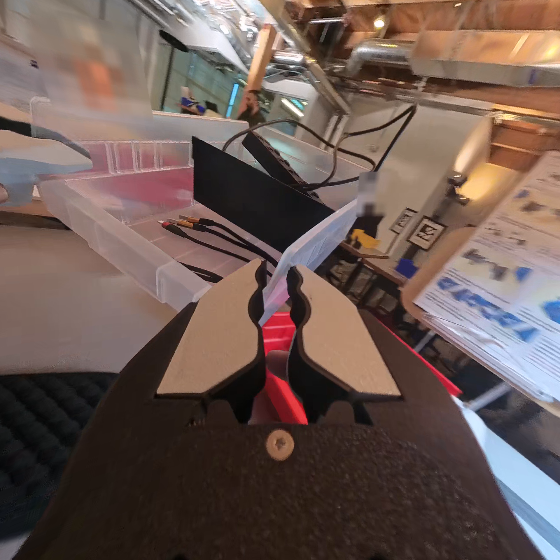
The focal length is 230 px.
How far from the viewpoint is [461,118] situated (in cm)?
371.7

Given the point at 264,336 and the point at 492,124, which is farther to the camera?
the point at 492,124

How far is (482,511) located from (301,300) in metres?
0.071

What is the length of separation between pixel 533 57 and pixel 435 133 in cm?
196.0

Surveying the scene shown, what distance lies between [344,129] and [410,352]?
5.899 metres

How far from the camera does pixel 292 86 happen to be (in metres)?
4.782

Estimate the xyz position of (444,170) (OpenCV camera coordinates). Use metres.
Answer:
(2.722, -1.814, 3.891)

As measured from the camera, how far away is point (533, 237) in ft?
1.503

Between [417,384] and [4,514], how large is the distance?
28.0 cm

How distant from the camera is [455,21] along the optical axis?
8.732 feet

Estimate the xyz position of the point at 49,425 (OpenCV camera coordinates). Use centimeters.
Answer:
(-20.6, 13.0, 21.0)

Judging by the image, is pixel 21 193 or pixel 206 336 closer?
pixel 206 336

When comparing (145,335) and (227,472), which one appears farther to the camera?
(145,335)

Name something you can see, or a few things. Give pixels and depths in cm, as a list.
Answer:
- hub [278, 165]: 30.8 cm
- black divider [248, 206]: 25.6 cm

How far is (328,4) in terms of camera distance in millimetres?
3113

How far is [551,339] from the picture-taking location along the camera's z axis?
0.404 metres

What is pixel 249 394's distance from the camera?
0.239 ft

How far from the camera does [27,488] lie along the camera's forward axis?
17.5 centimetres
